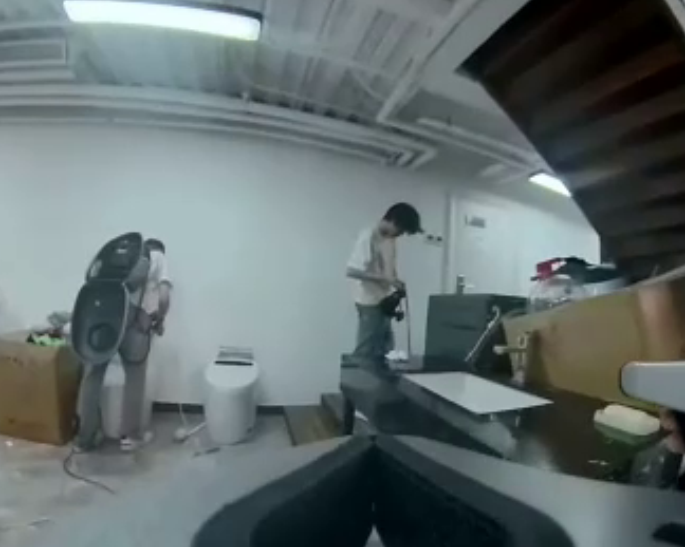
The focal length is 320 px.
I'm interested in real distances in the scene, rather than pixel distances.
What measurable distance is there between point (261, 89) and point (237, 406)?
8.391 feet

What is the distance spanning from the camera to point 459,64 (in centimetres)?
180.7

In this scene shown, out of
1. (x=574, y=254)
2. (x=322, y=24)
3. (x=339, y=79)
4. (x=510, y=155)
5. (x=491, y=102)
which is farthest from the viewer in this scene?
(x=574, y=254)

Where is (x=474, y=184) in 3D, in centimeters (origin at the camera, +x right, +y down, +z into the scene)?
(157.3, -107.7, 356.3)

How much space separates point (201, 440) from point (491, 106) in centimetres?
331.7

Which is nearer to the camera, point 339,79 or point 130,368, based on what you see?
point 130,368

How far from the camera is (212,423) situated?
2.030m

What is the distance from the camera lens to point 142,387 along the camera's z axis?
74.71 inches

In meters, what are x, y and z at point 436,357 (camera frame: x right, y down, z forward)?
(0.409, 0.372, 1.328)

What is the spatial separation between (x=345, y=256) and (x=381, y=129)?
1253mm

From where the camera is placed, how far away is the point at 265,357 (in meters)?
2.714

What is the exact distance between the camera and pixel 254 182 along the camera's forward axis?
2802mm

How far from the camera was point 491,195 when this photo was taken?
11.916ft

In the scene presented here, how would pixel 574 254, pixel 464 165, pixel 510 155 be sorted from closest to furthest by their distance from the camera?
pixel 510 155 → pixel 464 165 → pixel 574 254

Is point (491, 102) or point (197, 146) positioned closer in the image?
point (491, 102)

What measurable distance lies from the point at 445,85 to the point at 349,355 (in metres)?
2.000

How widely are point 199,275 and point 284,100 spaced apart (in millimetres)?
1738

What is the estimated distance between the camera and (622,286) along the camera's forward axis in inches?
59.13

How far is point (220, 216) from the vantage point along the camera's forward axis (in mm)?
2694

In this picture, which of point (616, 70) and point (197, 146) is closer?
point (616, 70)

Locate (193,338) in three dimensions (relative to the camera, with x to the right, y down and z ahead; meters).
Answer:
(-1.263, 0.548, 2.550)

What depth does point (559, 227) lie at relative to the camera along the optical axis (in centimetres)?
400.9

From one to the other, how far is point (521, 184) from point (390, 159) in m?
2.033
